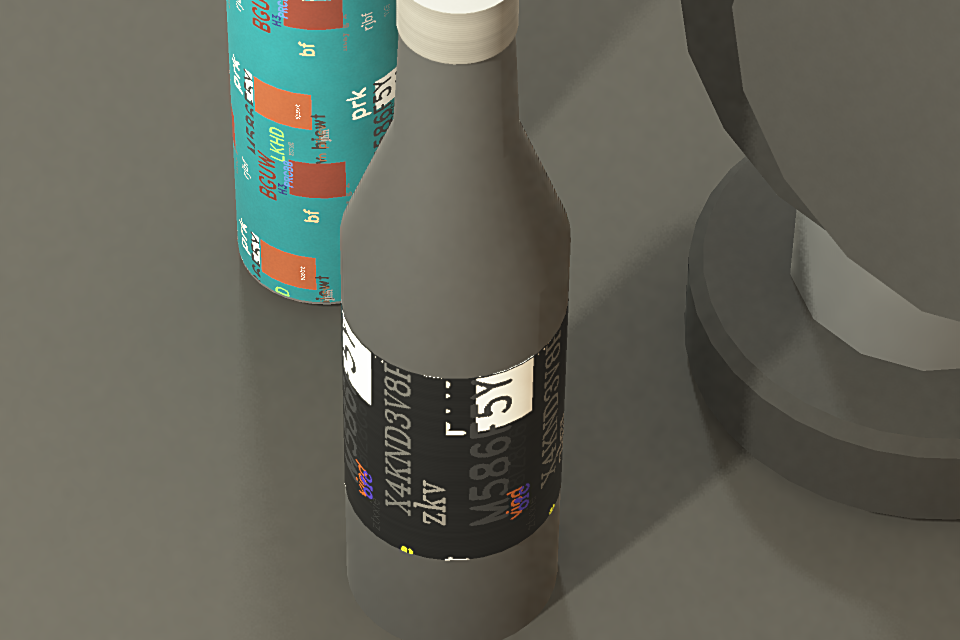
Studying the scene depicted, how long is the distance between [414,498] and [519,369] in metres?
0.056

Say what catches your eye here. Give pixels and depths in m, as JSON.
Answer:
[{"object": "bottle", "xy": [454, 342], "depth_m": 1.048}]

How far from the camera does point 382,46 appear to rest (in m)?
1.155

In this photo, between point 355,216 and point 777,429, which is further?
point 777,429

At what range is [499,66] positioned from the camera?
1.002 metres

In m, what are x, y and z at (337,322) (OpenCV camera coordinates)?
(-0.043, 0.001, 1.225)

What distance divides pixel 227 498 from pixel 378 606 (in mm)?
65

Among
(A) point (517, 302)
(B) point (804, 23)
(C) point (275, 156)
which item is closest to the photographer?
(B) point (804, 23)

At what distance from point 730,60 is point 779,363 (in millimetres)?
103

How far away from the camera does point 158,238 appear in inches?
49.11

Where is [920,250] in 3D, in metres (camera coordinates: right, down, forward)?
(0.102, -0.016, 0.950)

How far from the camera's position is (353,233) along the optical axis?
1.050m

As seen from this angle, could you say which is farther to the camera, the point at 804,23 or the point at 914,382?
the point at 914,382

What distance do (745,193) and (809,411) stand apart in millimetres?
85

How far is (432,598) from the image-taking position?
1.127m

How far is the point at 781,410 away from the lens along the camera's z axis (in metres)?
1.163

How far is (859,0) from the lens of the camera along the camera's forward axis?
0.917 m

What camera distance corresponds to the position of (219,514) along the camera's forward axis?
1.175m
